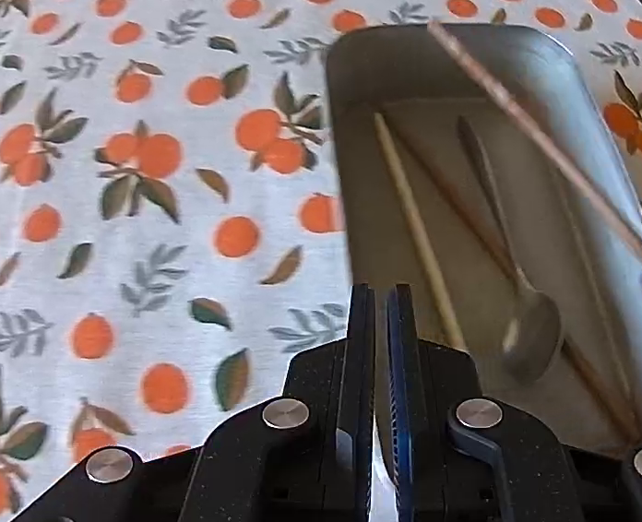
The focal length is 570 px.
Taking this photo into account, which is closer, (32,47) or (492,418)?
(492,418)

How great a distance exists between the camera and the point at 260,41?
0.314m

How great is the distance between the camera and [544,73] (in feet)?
0.848

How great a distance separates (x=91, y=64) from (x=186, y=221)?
5.14 inches

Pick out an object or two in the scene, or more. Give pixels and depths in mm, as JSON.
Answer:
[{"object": "metal spoon", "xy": [527, 332], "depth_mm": 231}, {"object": "brown chopstick", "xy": [576, 176], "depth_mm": 243}, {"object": "grey metal tray", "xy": [577, 97], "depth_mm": 239}, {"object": "pale chopstick", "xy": [416, 221], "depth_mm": 256}]

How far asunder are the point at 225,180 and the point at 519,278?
0.478 feet

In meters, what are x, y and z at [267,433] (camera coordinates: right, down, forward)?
(-0.008, 0.026, 0.081)

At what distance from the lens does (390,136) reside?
0.917 ft

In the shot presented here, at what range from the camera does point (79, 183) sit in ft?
0.885

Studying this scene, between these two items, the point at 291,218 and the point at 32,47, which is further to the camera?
the point at 32,47

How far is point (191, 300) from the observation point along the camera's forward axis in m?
0.244

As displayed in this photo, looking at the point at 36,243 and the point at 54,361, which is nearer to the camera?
the point at 54,361

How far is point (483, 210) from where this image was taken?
0.859 ft

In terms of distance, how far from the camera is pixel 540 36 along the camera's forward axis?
24.4cm

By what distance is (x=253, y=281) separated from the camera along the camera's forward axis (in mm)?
248

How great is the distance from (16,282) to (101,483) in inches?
8.27

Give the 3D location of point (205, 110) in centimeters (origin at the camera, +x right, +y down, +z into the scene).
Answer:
(-6.3, -7.8, 29.0)

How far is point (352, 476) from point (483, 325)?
17.2 centimetres
